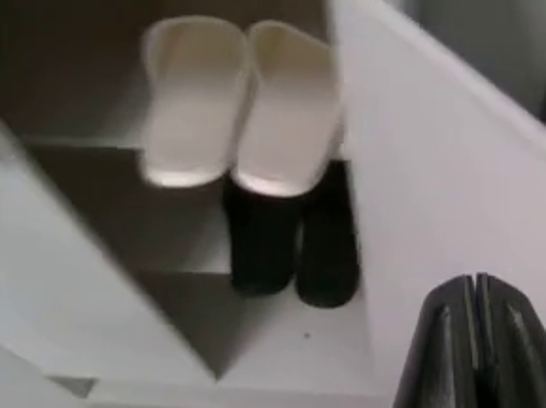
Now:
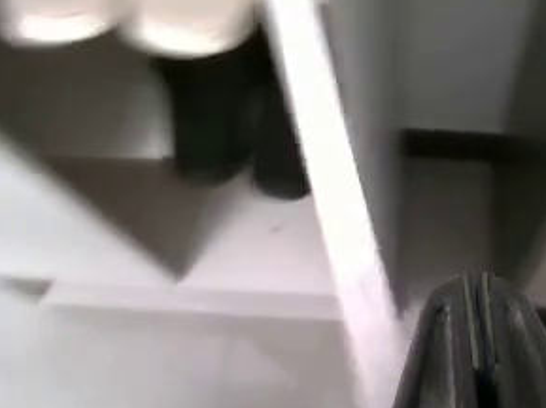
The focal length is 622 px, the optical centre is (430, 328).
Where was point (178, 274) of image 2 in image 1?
[217, 375]
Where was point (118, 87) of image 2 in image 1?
[189, 218]
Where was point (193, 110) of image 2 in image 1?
[252, 236]
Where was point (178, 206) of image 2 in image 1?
[221, 317]
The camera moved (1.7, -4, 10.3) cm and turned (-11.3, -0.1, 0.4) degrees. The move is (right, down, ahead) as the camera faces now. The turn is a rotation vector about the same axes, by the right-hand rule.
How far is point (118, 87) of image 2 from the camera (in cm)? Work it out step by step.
Match in image 1: (189, 218)
Lens distortion: small
Corrected for the turn = (189, 218) rotated by (11.3, 0.1, -0.4) degrees = (175, 87)
Disparity in x = 175 - 118 = 57 px
Pixels from centre = 175 - 430 = -255 px
Depth = (focal length * move right - pixels from centre * move ahead) / disparity = (622 * 1.7 - (-255) * 10.3) / 57 = (1057.4 - (-2626.5)) / 57 = 3683.9 / 57 = 64.6 cm
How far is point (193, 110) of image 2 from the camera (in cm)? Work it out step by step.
Match in image 1: (252, 236)
Lens distortion: small
Corrected for the turn = (252, 236) rotated by (11.3, 0.1, -0.4) degrees = (243, 107)
Disparity in x = 243 - 193 = 50 px
Pixels from centre = 243 - 430 = -187 px
Depth = (focal length * move right - pixels from centre * move ahead) / disparity = (622 * 1.7 - (-187) * 10.3) / 50 = (1057.4 - (-1926.1)) / 50 = 2983.5 / 50 = 59.7 cm
